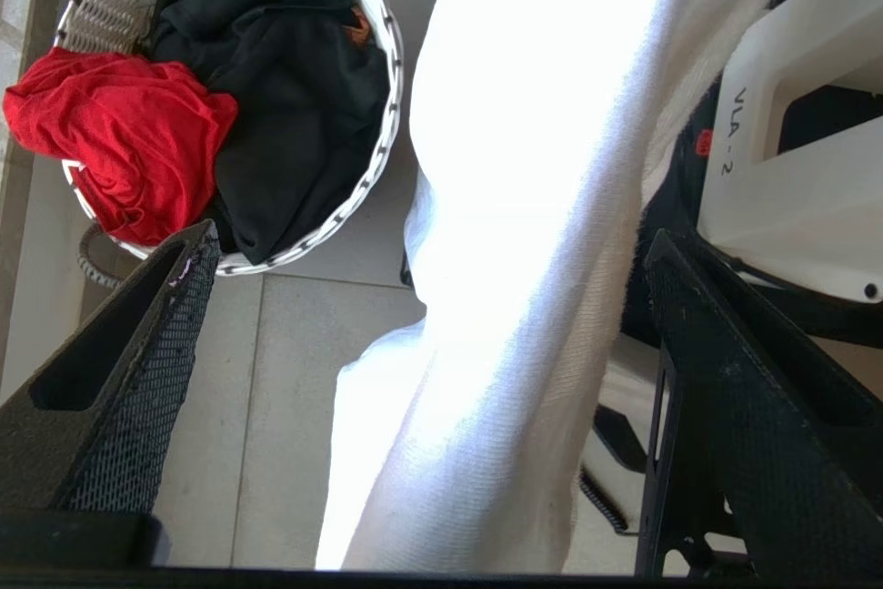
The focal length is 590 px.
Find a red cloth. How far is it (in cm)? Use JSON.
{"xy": [116, 133], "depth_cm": 57.7}
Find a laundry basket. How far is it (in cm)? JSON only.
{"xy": [382, 116], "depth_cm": 62.4}
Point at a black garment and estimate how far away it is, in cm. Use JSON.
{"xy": [291, 97], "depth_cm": 63.1}
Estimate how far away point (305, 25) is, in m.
0.630
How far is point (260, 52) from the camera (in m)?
0.625
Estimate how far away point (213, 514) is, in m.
0.928
